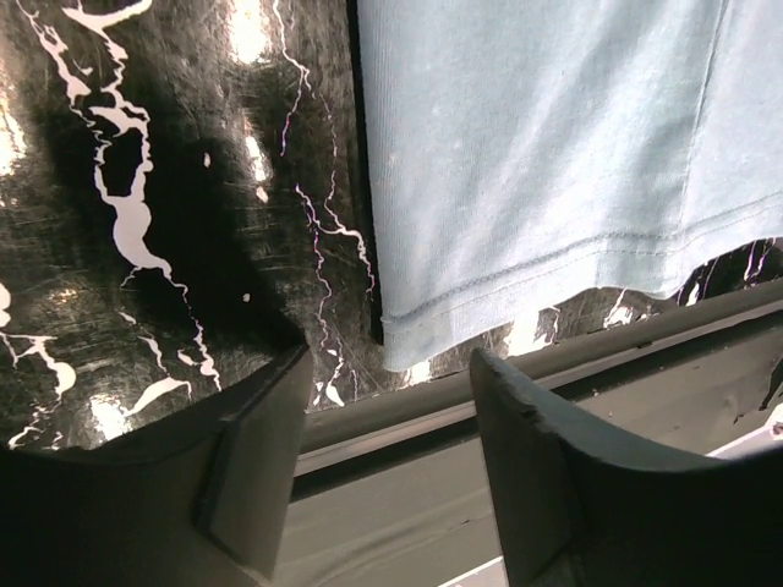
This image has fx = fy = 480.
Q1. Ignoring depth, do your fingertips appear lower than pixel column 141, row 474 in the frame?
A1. No

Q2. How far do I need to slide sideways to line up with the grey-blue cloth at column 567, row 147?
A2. Right 57 mm

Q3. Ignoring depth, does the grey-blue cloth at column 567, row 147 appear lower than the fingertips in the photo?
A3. No

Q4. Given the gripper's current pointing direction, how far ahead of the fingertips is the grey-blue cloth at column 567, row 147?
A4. 54 mm

